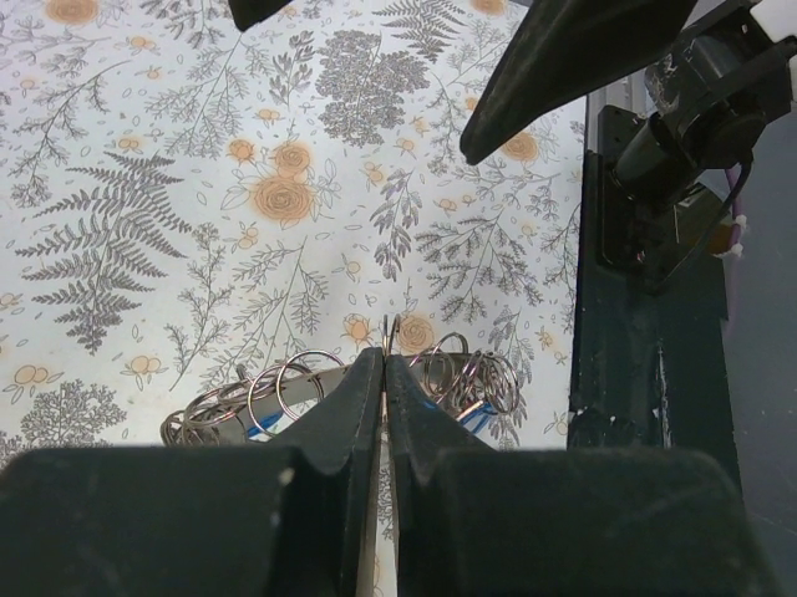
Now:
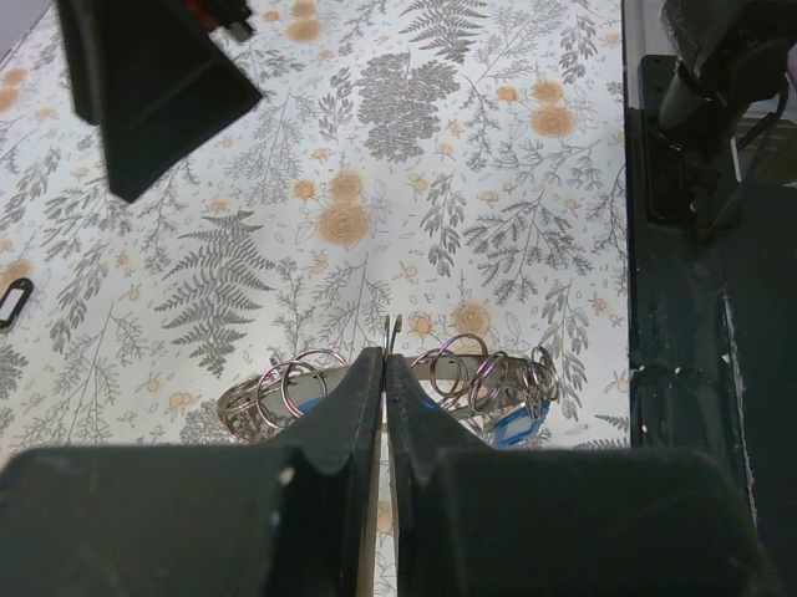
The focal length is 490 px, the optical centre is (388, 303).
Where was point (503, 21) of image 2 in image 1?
[479, 34]
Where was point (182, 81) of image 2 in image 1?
moved
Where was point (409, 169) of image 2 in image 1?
[365, 156]
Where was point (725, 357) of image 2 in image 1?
[655, 411]
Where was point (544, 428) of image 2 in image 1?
hidden
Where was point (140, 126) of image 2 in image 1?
moved
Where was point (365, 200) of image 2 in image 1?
[311, 178]
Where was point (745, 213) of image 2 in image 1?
[681, 274]
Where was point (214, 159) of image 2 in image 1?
[133, 89]
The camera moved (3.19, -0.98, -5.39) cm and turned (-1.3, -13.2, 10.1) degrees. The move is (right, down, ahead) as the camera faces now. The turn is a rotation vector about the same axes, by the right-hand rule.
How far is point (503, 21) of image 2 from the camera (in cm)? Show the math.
Same point in image 1: (479, 34)
Lens distortion: small
Without the rotation = (479, 34) rotated by (1.3, 13.2, -10.1) degrees = (549, -21)
Disparity in x = 549 - 503 = 46 px
Pixels from centre = 549 - 388 = 161 px
Depth = (focal length * move right - pixels from centre * move ahead) / disparity = (490 * 3.19 - 161 * (-5.39)) / 46 = (1563.1 - (-867.79)) / 46 = 2430.89 / 46 = 52.8 cm
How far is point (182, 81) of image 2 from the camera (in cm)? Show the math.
Same point in image 1: it moved, so can't triangulate
Estimated depth: about 19.0 cm
